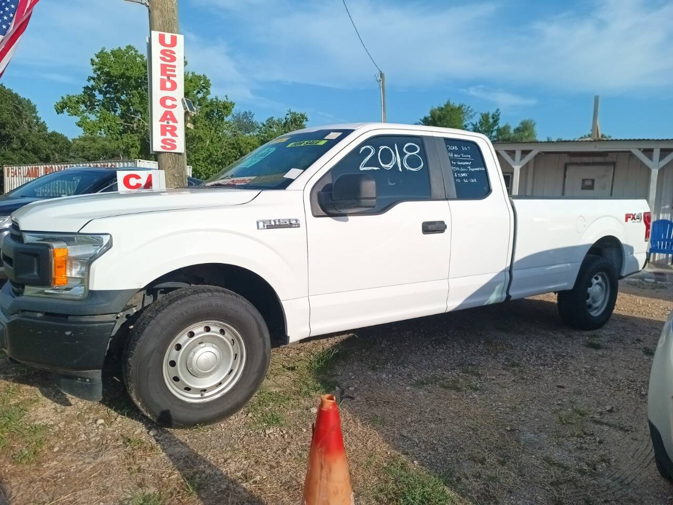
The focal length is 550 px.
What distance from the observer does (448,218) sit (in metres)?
4.37

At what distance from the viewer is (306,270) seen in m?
3.66

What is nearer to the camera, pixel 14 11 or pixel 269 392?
pixel 269 392

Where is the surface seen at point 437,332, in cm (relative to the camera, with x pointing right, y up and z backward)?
(102, -81, -557)

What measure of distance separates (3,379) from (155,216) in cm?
200

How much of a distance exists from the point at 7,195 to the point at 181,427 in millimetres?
6226

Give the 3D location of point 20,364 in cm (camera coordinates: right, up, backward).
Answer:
(-240, -85, -418)

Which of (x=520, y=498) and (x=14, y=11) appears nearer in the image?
(x=520, y=498)

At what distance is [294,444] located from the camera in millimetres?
3217

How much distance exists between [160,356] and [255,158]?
2.04m

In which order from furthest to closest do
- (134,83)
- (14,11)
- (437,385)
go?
(134,83)
(14,11)
(437,385)

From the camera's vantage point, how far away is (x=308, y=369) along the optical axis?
4.46 metres

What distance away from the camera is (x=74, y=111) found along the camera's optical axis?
3509 centimetres

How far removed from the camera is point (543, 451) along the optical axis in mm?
3256

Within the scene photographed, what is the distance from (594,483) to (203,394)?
2253 millimetres

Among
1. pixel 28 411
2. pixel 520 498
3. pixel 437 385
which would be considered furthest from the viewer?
pixel 437 385

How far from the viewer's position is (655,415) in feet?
8.48

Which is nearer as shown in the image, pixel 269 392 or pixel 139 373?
pixel 139 373

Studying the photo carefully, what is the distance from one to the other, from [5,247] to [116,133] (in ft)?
117

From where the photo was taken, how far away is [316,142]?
416 centimetres

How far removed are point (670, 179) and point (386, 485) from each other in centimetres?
1368

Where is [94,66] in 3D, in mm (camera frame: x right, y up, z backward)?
(-16263, 12546, -36969)

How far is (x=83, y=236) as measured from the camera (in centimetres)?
298
